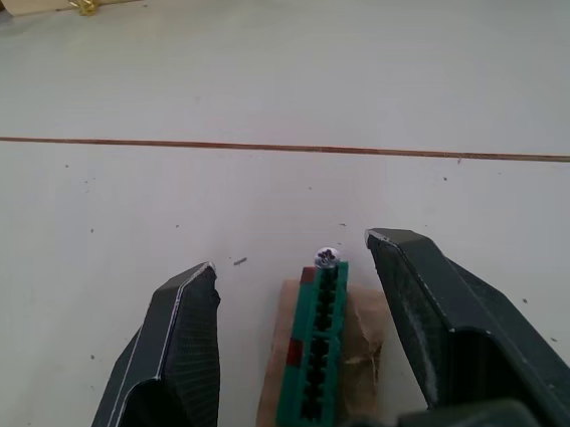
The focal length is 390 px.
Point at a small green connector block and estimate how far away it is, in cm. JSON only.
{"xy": [321, 346], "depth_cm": 9.7}
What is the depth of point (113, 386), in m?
0.067
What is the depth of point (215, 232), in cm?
13.3
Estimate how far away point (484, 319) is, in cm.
6.1
